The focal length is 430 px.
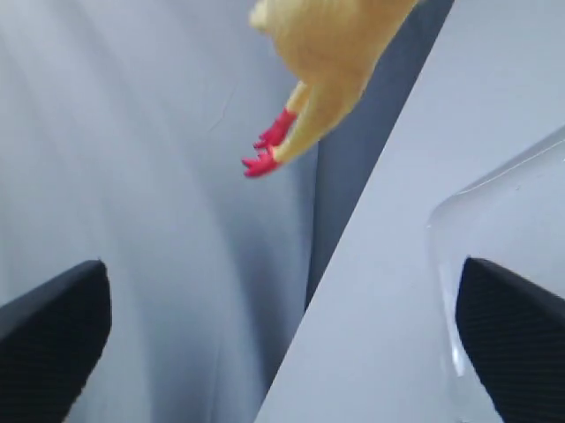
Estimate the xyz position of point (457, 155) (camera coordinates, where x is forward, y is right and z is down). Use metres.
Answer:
(0.525, 0.213, -0.044)

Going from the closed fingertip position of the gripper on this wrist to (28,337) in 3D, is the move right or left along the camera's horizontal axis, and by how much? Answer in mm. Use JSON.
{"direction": "left", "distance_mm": 51}

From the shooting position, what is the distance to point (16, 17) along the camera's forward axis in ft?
2.18

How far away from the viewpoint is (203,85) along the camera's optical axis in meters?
0.77

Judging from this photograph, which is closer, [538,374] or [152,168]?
[538,374]

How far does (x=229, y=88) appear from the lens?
0.79m

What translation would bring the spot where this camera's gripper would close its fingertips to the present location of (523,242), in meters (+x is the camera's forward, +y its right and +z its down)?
(0.288, 0.223, 0.015)

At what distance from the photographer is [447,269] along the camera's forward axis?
48.0 centimetres

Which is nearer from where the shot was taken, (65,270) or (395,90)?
(65,270)

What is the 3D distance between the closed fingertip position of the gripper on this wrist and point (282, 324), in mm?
860

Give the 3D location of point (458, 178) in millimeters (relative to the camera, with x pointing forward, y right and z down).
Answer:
(512, 208, -16)

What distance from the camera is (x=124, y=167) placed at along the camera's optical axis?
2.503ft

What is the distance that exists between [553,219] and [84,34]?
0.69 metres

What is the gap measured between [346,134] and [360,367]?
0.47 metres

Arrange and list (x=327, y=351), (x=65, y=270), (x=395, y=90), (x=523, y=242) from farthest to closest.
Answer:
(x=395, y=90), (x=65, y=270), (x=327, y=351), (x=523, y=242)

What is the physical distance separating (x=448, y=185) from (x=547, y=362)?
0.46 m

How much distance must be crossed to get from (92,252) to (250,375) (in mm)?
434

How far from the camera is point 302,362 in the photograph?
0.70m

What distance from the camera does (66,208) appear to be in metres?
0.75

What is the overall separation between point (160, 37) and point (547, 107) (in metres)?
0.58

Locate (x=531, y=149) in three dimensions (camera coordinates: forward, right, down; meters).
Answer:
(0.436, 0.248, -0.042)

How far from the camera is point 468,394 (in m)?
0.41

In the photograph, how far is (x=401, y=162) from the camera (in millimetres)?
625

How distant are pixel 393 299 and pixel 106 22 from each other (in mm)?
604

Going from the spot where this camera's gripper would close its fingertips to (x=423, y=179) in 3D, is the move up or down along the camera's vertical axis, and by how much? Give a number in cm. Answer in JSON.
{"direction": "up", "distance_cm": 4.8}

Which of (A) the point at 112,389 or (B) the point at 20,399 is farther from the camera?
(A) the point at 112,389

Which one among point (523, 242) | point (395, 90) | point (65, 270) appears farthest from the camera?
point (395, 90)
